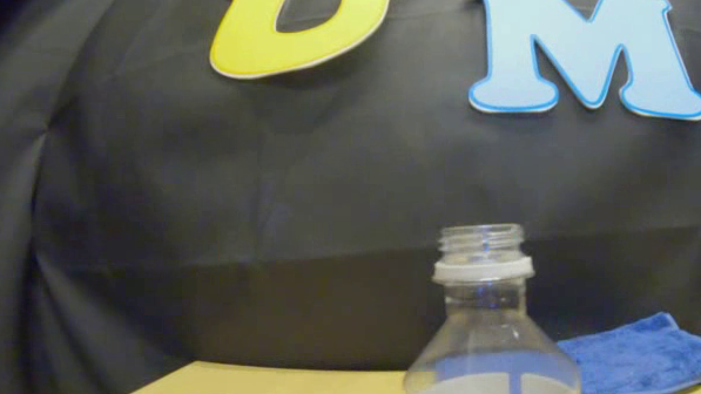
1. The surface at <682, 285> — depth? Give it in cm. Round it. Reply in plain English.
The distance from the camera to the surface at <682, 285> is 37 centimetres.
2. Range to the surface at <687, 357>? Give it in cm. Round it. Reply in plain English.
From the lens, the surface at <687, 357> is about 26 centimetres away.
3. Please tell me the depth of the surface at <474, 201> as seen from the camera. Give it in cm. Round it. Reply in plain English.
The z-distance from the camera to the surface at <474, 201> is 47 centimetres.
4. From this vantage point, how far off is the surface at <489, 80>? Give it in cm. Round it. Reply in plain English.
From the lens, the surface at <489, 80> is about 49 centimetres away.
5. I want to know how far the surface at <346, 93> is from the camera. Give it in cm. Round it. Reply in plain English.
The distance between the lens and the surface at <346, 93> is 54 centimetres.
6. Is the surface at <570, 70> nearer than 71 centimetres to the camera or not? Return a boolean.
true
